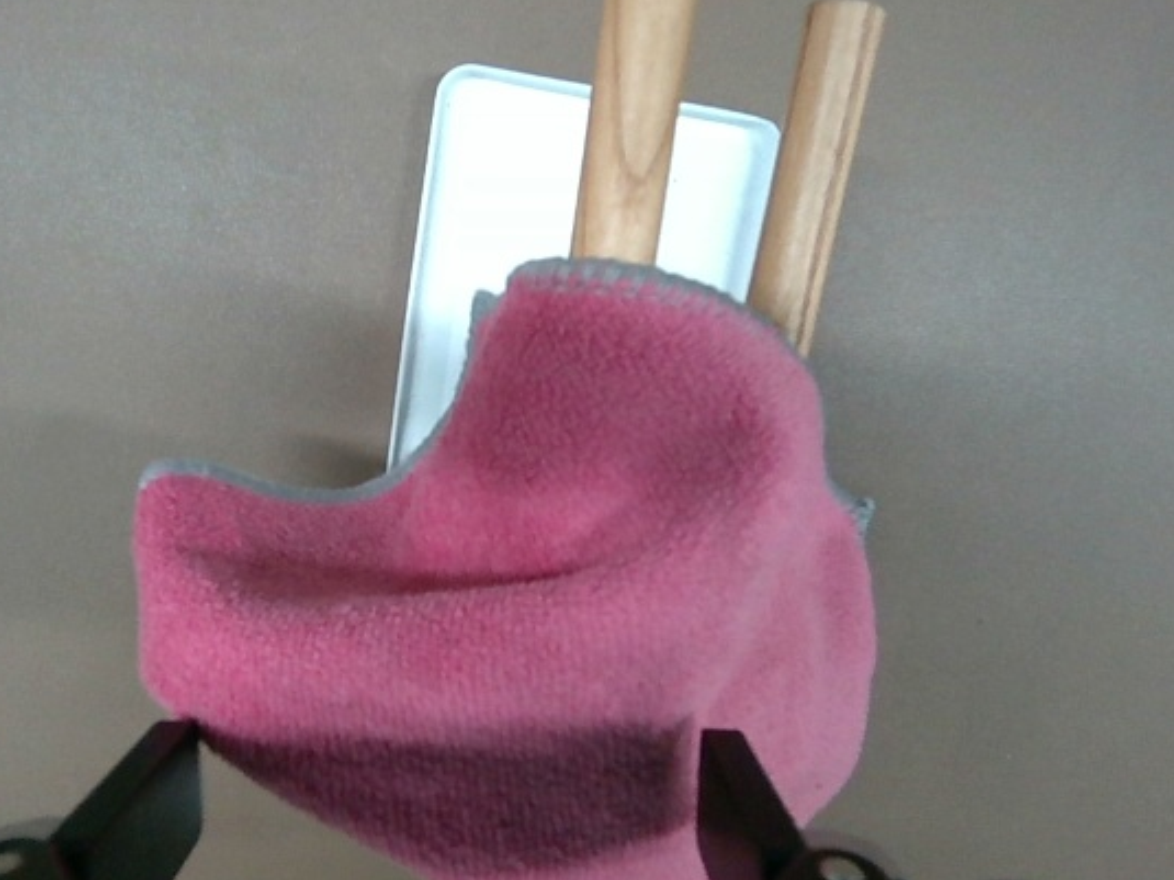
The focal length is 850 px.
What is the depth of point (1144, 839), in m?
0.33
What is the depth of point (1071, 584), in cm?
30.8
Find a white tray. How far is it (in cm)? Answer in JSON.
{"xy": [510, 128], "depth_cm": 25.7}
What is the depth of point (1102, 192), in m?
0.28
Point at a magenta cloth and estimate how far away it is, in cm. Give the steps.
Pixel: (470, 655)
Endpoints: (267, 786), (827, 481)
Size in the image = √((827 - 267)² + (786 - 481)²) = 638 px
Real size ≈ 11.1 cm
Depth = focal length · real size / size in the image = 850 · 11.1 / 638 = 14.8 cm
